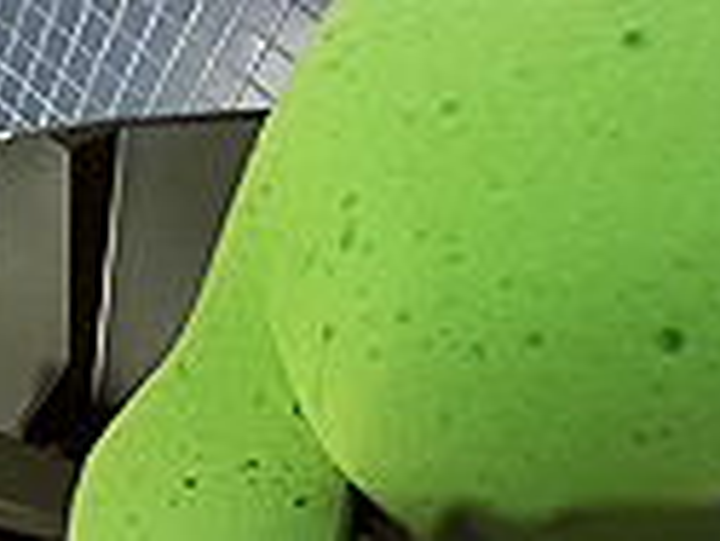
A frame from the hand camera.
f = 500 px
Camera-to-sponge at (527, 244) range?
approximately 6.6 cm
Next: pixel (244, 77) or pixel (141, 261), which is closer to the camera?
pixel (141, 261)
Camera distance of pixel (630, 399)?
approximately 6.5 cm
